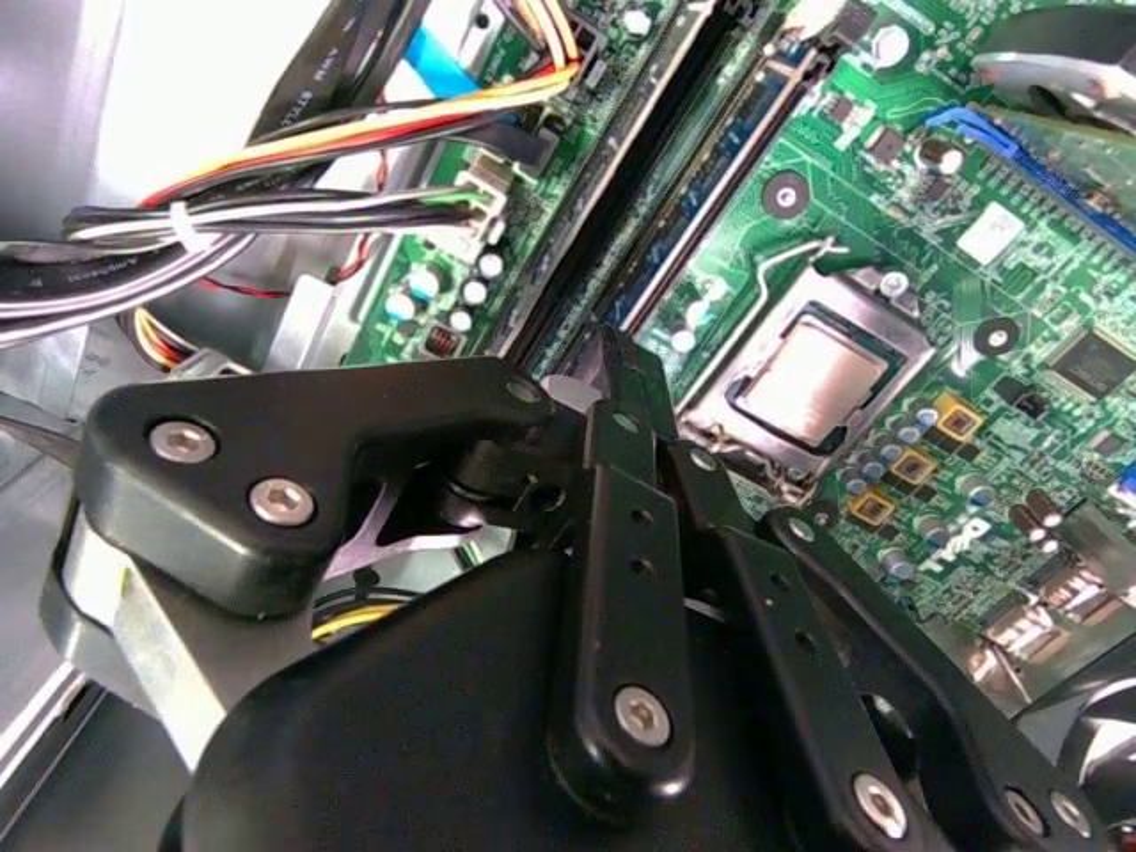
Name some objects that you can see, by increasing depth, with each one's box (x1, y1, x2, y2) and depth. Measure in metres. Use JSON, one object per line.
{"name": "blue cable", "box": [405, 27, 481, 98], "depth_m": 0.130}
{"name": "multicolored wire bundle", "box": [0, 0, 580, 369], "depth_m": 0.131}
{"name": "blue cable", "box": [923, 105, 1136, 256], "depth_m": 0.156}
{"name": "green motherboard", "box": [350, 0, 1136, 712], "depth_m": 0.187}

